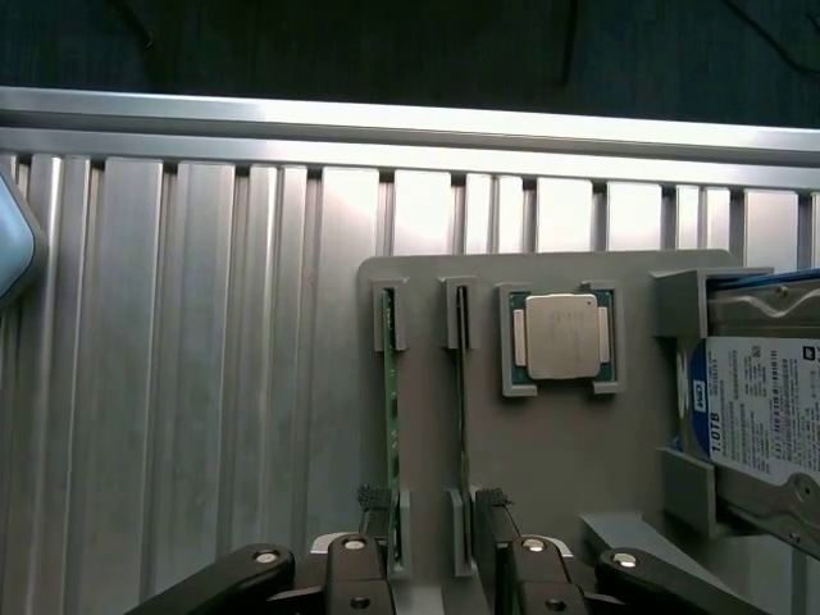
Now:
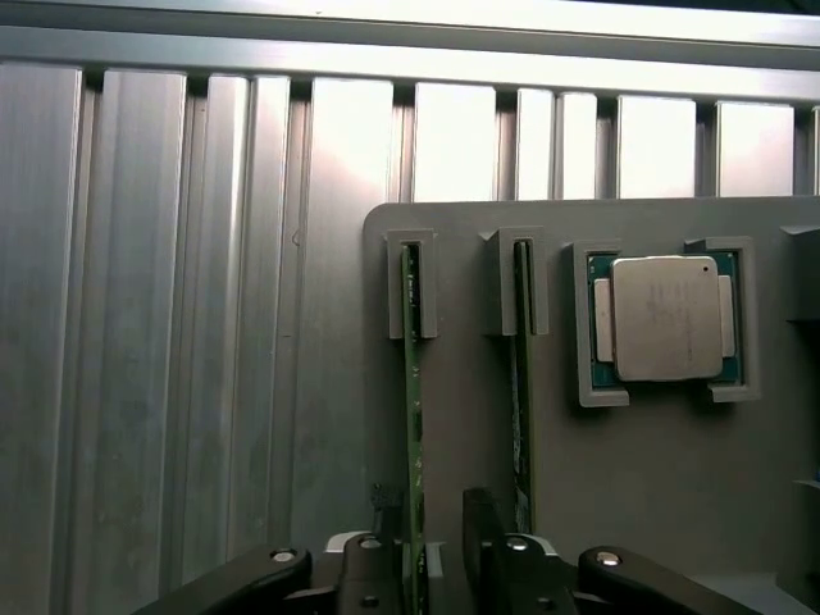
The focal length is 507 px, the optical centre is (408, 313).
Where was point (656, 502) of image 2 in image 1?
[559, 462]
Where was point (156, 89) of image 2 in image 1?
[214, 175]
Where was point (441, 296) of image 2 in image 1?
[411, 320]
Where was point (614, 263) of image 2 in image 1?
[527, 299]
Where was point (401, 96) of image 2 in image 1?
[385, 177]
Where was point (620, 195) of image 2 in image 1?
[538, 246]
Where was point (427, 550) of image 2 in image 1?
[400, 494]
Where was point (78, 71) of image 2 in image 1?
[160, 163]
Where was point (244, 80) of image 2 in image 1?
[274, 169]
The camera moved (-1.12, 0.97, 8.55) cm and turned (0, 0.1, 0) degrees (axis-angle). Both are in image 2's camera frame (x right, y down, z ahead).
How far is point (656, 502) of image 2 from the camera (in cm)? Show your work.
Same point in image 1: (559, 462)
Lens distortion: small
Corrected for the turn = (559, 462) rotated by (0, -0.1, 0) degrees = (558, 462)
Shift in x = 558 - 656 = -98 px
Pixels from centre = 558 - 408 = 150 px
Depth = (focal length × move right - pixels from centre × move ahead) / shift = (507 × (-1.12) - 150 × 8.55) / (-98) = (-567.84 - 1282.5) / (-98) = -1850.34 / (-98) = 18.9 cm
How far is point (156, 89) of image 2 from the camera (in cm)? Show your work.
Same point in image 1: (214, 175)
Lens distortion: small
Corrected for the turn = (214, 175) rotated by (0, -0.1, 0) degrees = (213, 175)
Shift in y = 175 - 89 = 86 px
Pixels from centre = 175 - 313 = -138 px
Depth = (focal length × move down - pixels from centre × move ahead) / shift = (507 × 0.97 - (-138) × 8.55) / 86 = (491.79 - (-1179.9)) / 86 = 1671.69 / 86 = 19.4 cm
